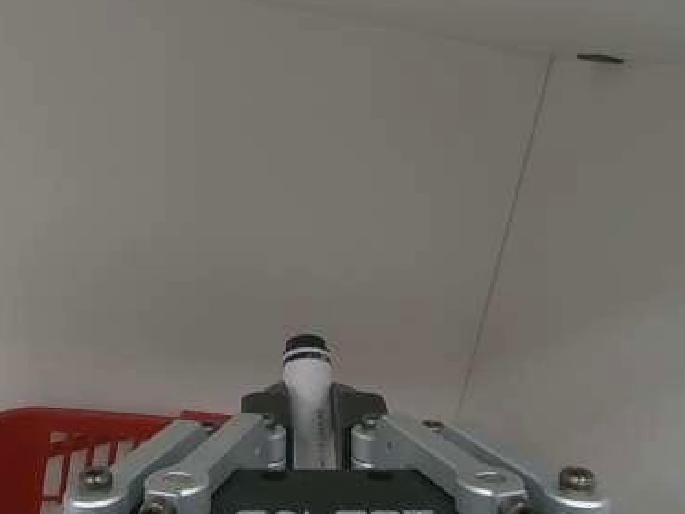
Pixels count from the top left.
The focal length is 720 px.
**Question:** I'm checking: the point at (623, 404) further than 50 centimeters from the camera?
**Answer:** No.

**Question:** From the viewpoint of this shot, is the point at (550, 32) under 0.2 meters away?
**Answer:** No.

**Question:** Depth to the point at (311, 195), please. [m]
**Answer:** 0.356 meters.

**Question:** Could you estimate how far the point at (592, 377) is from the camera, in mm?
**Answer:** 299 millimeters.

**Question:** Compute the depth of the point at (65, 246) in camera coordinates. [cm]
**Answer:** 33.6 centimeters.

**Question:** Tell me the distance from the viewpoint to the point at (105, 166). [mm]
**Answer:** 330 millimeters.

